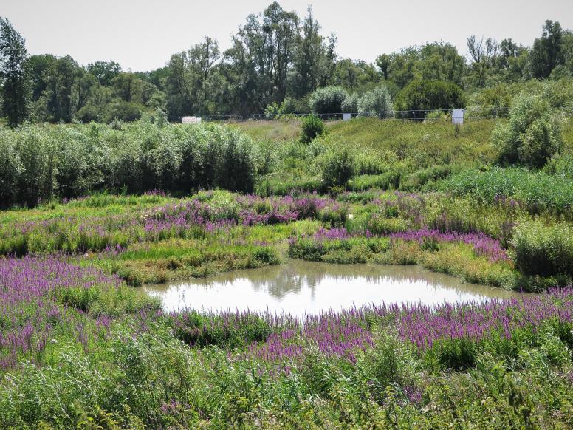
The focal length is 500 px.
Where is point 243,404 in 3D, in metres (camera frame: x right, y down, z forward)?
(-0.37, 1.63, 4.31)

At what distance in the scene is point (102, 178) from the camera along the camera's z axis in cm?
2151

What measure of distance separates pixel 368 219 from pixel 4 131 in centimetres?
1502

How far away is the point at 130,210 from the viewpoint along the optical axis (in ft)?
58.0

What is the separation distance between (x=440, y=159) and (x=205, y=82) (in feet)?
195

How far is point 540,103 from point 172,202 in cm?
1667

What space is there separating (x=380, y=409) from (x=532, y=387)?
1683 millimetres

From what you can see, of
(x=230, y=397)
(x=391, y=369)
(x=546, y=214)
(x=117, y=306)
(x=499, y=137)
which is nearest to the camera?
(x=230, y=397)

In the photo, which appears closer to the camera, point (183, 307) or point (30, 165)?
point (183, 307)

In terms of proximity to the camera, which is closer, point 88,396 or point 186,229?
point 88,396

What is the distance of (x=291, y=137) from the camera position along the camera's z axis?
39.0 m

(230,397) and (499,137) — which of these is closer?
(230,397)

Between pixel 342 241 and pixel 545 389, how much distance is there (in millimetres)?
10046

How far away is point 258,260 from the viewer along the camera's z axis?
13.7 metres

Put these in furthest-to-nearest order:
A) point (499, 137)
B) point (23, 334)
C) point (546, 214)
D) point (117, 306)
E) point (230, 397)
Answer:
point (499, 137), point (546, 214), point (117, 306), point (23, 334), point (230, 397)

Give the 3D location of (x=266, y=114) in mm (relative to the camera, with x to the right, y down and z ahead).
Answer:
(-2400, -12207, 61207)

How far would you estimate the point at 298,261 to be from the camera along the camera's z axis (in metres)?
14.0

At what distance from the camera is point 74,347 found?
241 inches

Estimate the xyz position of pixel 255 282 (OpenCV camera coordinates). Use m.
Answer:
(-0.76, 1.68, 12.45)

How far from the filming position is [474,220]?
14812 millimetres

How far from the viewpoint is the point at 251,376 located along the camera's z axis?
4957 mm

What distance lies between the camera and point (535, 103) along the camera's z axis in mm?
22466

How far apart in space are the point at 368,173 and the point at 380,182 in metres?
2.67
